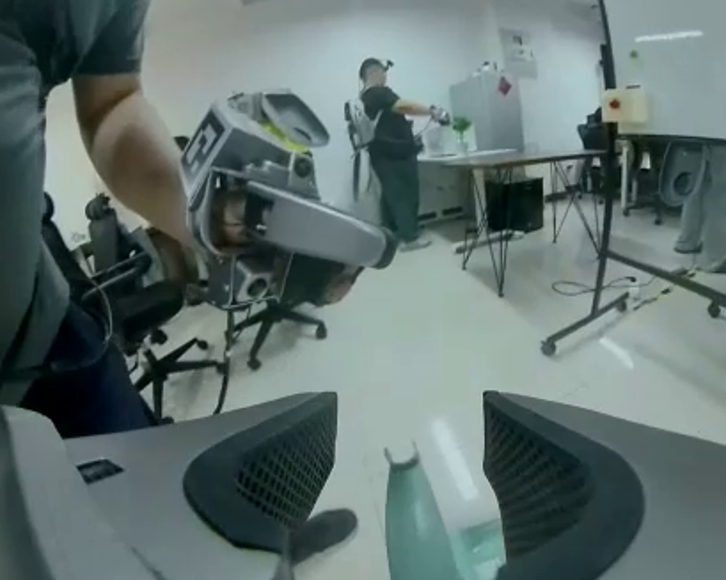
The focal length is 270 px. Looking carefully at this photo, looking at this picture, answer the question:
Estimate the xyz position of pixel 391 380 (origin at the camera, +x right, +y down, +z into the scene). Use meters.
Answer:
(0.130, 0.445, 1.290)

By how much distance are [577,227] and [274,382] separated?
10.262 feet

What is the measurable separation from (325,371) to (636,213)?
382.8 cm

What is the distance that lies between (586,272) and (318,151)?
302.3cm

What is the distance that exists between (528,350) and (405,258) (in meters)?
1.599

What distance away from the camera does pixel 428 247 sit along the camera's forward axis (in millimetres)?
2724

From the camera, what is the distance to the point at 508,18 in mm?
2191

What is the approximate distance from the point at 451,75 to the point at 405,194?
1.904 metres

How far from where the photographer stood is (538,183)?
7.492 ft

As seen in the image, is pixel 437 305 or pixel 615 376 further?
pixel 437 305

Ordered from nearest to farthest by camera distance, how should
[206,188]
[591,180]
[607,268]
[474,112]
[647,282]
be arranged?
[206,188] < [647,282] < [607,268] < [474,112] < [591,180]

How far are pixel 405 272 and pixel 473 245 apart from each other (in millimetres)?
661

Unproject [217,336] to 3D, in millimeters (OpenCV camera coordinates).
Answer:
(-1150, 376, 2054)

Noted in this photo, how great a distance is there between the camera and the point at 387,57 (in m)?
2.513

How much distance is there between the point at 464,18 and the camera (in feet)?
7.508

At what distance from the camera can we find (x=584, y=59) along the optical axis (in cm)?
242.8

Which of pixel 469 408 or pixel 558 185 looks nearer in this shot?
pixel 469 408

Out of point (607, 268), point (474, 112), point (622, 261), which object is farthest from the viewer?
point (474, 112)

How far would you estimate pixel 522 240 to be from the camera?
2.335 metres

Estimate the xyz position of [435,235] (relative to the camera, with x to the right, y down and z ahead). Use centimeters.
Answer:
(85.3, -64.8, 303.0)

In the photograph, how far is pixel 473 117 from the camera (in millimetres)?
2518

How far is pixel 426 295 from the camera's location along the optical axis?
6.198 feet

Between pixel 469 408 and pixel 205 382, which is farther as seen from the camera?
pixel 205 382
